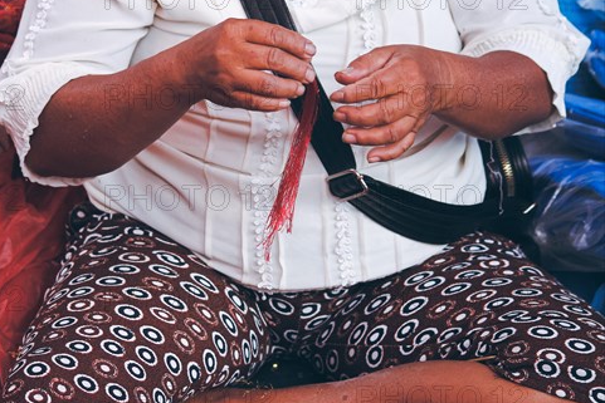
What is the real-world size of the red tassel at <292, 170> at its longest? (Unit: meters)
0.190
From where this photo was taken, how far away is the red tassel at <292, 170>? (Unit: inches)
63.8
